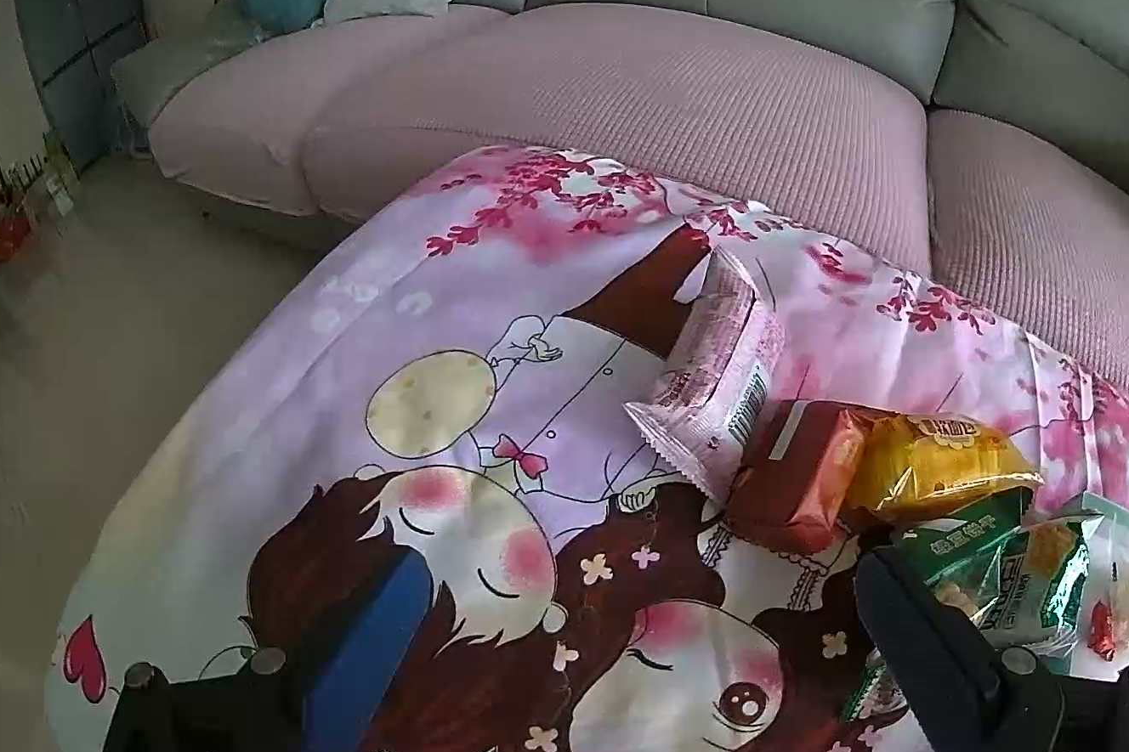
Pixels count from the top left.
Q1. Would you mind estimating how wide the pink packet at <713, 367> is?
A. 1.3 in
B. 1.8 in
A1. B.

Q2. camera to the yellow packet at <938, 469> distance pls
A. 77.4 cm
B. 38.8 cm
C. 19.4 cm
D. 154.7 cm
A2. C.

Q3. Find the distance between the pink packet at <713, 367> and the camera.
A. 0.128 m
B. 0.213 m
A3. B.

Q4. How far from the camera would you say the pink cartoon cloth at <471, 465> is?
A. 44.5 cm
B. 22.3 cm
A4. B.

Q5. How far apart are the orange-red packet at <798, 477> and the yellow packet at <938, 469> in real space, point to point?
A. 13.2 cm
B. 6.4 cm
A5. B.

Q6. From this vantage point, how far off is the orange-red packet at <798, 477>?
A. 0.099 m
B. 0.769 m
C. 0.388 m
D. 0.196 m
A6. D.

